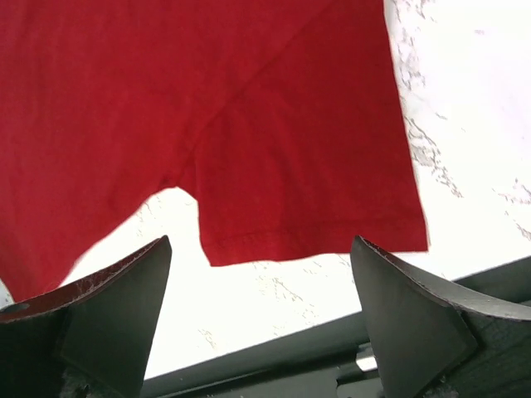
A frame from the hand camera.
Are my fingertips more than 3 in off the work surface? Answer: yes
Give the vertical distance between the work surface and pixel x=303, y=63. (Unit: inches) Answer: 0.0 in
